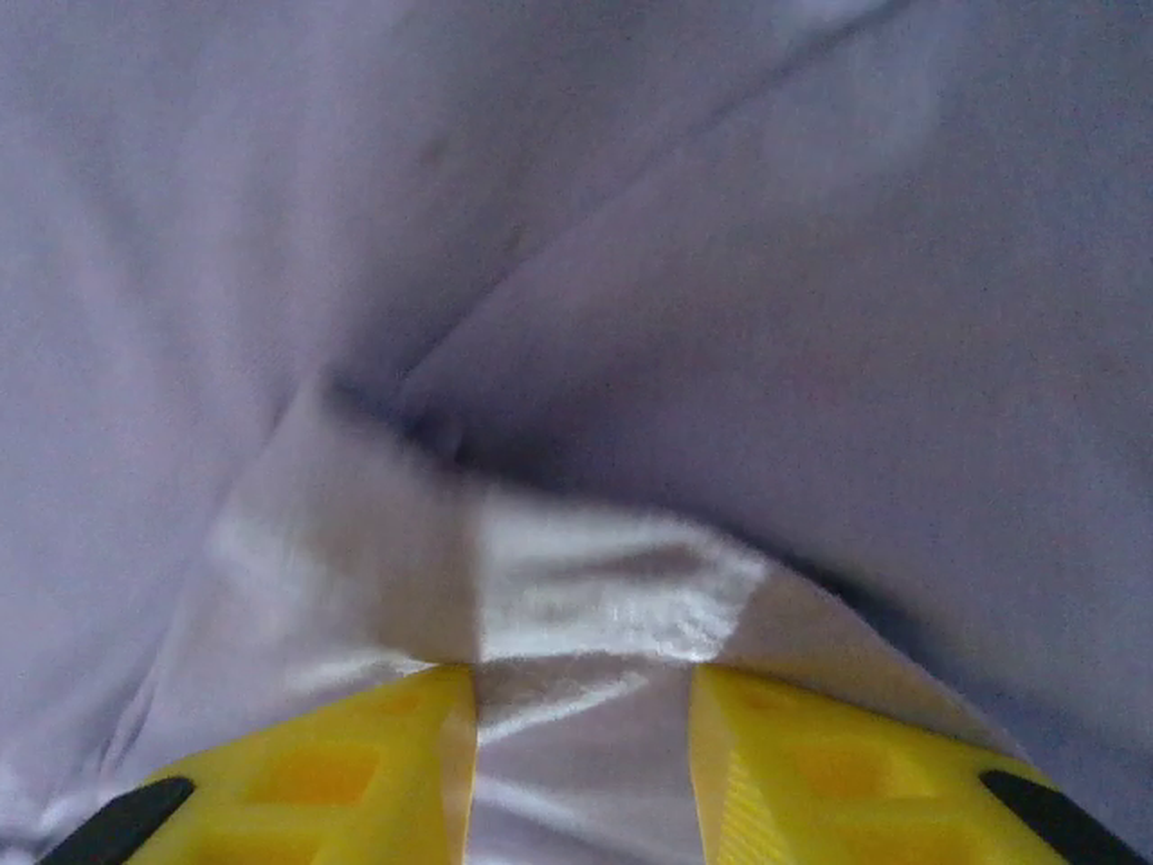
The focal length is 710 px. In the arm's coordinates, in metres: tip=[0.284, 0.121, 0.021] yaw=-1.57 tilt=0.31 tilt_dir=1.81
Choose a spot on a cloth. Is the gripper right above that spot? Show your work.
Cloth: at (786, 271)
Where the gripper would land: (579, 702)
Error right in the picture ~ 0.018 m
Error up in the picture ~ 0.056 m
Picture right, in the arm's axes = (cos(yaw), sin(yaw)) = (cos(-1.57), sin(-1.57)) = (0.001, -1.000)
Picture up, in the arm's axes = (-sin(yaw), cos(yaw)) = (1.000, 0.001)
Move = error right * picture right + error up * picture up = 0.018 * (0.001, -1.000) + 0.056 * (1.000, 0.001) = (0.056, -0.018) m
New position = tip + move = (0.284, 0.121) + (0.056, -0.018) = (0.340, 0.103) m
Length of the move = sqrt(0.056**2 + (-0.018)**2) = 0.059 m
Lined up (within 0.02 m)? 0.059 >= 0.02, so no
